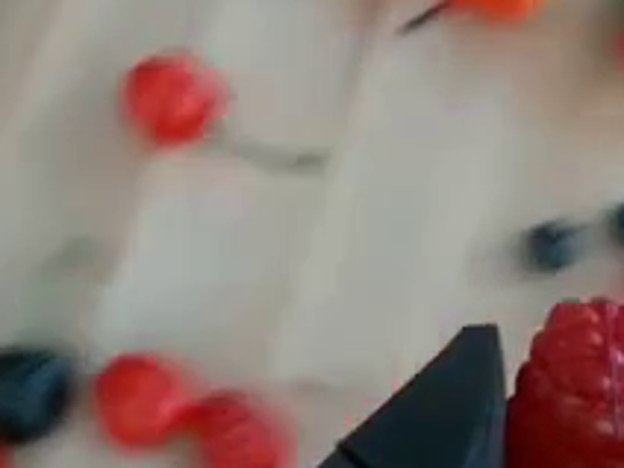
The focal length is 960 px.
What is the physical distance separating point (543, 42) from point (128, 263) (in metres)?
0.136

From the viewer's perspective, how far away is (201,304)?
272 mm

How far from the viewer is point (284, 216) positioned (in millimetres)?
278

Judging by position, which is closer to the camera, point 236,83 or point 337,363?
point 337,363

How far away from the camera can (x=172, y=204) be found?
0.281 metres

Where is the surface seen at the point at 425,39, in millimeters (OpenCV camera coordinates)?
(35, -59, 290)

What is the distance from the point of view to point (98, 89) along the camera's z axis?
291mm

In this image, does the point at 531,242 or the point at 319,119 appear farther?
the point at 319,119

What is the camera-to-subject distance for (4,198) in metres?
0.284

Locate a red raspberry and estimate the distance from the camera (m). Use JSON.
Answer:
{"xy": [604, 425], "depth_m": 0.093}

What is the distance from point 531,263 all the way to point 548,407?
17.8 centimetres

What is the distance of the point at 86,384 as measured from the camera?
268 mm

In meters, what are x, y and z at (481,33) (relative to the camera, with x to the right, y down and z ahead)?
(0.052, -0.061, 0.290)

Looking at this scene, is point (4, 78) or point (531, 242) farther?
point (4, 78)

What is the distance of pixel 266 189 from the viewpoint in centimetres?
28.0

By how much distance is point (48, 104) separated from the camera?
0.955 feet

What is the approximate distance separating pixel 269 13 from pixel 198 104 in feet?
0.142

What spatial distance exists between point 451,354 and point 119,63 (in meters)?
0.216
